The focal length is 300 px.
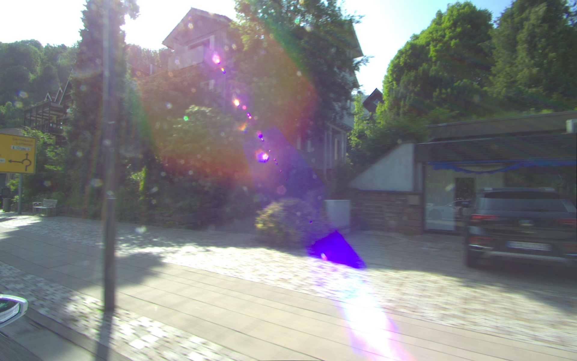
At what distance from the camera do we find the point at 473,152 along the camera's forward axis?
9.56 metres

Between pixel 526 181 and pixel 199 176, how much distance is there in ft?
38.4

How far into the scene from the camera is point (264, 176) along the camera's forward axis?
1399 centimetres

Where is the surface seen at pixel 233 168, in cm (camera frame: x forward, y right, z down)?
(1324, -246, -78)

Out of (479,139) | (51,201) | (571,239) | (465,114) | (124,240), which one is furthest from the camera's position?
(465,114)

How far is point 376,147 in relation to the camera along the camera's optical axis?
11.5 meters

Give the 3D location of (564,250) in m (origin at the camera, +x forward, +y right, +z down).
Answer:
(4.67, 4.37, 0.98)

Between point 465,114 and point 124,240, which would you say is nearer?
point 124,240

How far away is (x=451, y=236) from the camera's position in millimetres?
10017

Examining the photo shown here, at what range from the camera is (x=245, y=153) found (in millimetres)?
11701

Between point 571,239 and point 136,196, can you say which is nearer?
point 571,239

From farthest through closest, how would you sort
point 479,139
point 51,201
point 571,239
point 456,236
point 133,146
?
1. point 51,201
2. point 133,146
3. point 479,139
4. point 456,236
5. point 571,239

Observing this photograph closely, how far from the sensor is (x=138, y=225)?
1129 centimetres

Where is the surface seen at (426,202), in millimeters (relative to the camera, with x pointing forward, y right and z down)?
(11075, 5168, 590)

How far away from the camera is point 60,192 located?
18940 mm

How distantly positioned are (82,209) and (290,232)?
40.9ft

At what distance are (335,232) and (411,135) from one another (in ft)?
16.5

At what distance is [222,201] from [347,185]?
5.01 m

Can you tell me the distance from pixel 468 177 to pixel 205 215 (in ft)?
32.6

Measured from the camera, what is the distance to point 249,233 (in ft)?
30.8

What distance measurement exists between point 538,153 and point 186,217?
11273mm

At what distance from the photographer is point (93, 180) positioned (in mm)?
17258

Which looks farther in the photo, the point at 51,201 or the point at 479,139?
the point at 51,201
